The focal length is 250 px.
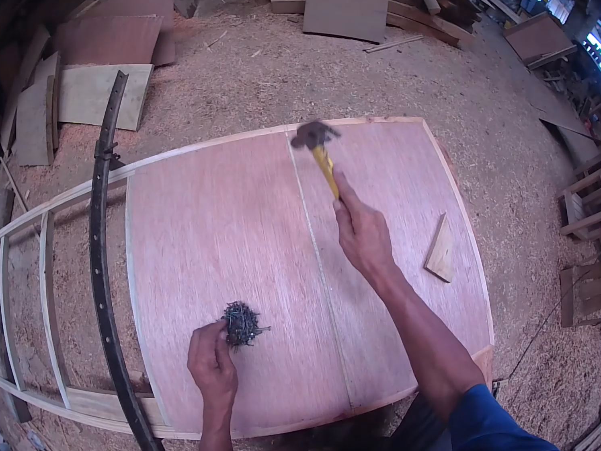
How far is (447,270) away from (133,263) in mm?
723

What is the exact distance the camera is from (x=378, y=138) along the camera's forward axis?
0.602 metres

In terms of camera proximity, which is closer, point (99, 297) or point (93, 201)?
point (99, 297)

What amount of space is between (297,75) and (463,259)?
2.768 feet

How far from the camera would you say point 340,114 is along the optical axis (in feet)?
2.598

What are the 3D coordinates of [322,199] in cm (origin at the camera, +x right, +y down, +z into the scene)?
(4.8, -5.7, 54.1)

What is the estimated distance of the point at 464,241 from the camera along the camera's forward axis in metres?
0.537

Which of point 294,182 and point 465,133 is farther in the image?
point 465,133

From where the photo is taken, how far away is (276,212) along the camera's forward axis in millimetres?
523

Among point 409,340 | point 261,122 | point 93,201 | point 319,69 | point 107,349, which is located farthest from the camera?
point 319,69

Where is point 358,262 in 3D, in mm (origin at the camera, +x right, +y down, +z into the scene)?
(87, 55, 360)

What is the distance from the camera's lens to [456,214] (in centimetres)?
56.0

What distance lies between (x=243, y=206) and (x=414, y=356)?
0.438 metres

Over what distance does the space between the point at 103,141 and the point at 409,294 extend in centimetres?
77.3

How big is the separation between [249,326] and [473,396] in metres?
0.407

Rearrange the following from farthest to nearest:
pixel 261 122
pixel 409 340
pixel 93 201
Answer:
1. pixel 261 122
2. pixel 93 201
3. pixel 409 340

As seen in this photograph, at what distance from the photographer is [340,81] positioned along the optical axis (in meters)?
0.842

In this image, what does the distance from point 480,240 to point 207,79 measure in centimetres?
119.3

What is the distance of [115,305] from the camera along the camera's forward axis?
1.896 feet

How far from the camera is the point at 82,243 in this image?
61.8 cm

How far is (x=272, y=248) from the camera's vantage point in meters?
0.501

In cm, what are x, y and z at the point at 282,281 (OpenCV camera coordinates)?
(-3.6, 11.1, 48.2)
